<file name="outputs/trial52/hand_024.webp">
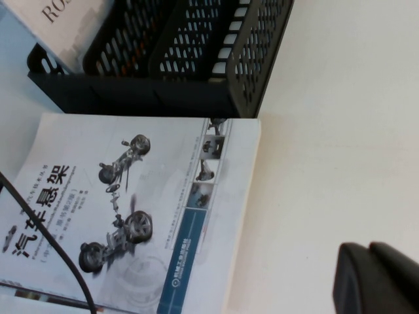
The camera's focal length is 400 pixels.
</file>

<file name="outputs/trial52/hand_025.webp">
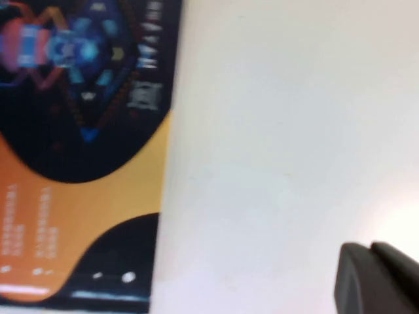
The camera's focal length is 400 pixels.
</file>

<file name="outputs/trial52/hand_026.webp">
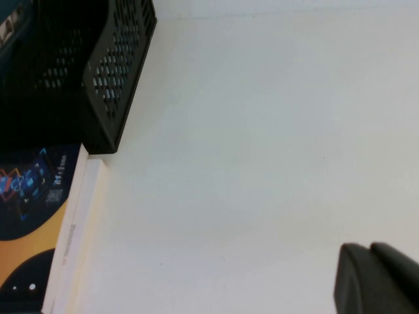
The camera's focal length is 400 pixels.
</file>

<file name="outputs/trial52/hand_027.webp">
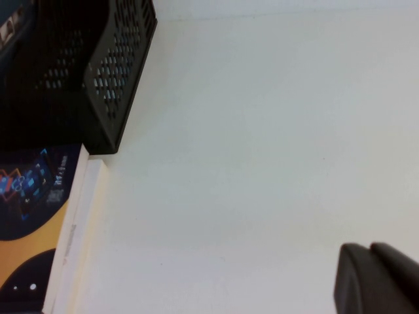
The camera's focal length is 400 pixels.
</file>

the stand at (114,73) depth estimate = 44.1 centimetres.
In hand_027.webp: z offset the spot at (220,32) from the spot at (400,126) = 13.3 centimetres.
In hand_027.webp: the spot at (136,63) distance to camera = 50.5 centimetres.
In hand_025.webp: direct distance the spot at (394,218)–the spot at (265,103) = 10.6 centimetres.
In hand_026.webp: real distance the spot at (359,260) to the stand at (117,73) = 39.3 centimetres.
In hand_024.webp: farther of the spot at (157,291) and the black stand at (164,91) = The black stand at (164,91).
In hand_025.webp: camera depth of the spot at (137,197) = 22.5 centimetres.
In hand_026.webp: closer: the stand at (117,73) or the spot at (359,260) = The spot at (359,260).
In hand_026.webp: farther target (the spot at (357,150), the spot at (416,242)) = The spot at (357,150).
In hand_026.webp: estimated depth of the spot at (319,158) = 40.8 centimetres.
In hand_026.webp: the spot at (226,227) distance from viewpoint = 36.9 centimetres.
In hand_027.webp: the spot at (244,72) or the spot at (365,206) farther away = The spot at (244,72).
